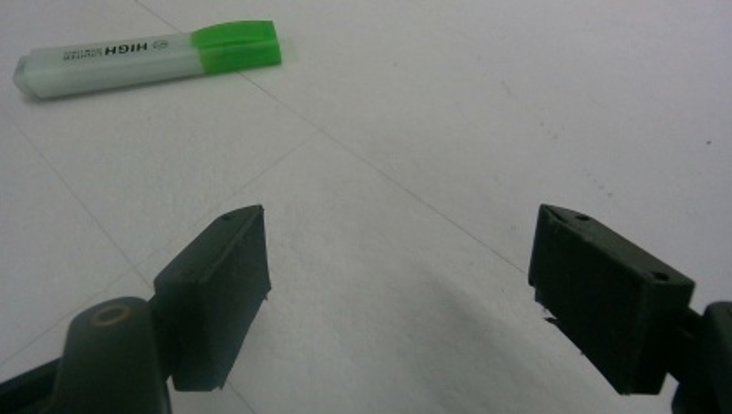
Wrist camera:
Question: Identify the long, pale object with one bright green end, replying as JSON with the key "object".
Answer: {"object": "highlighter"}

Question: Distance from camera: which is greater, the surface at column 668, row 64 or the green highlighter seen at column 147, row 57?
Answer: The surface at column 668, row 64 lies farther out.

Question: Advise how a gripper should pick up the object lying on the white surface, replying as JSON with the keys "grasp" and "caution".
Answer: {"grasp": "Close the jaws across its narrow width, near the middle of its length", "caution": "Avoid pulling on the end cap, which could come off"}

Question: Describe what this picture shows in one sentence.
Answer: A highlighter with a green cap lies on a white surface marked with thin lines, with the two dark jaws of an open gripper in the foreground.

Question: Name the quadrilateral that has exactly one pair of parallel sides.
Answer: A trapezoid (trapezium in British English)

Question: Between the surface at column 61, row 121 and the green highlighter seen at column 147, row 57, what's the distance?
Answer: Somewhere around 4.9 cm.

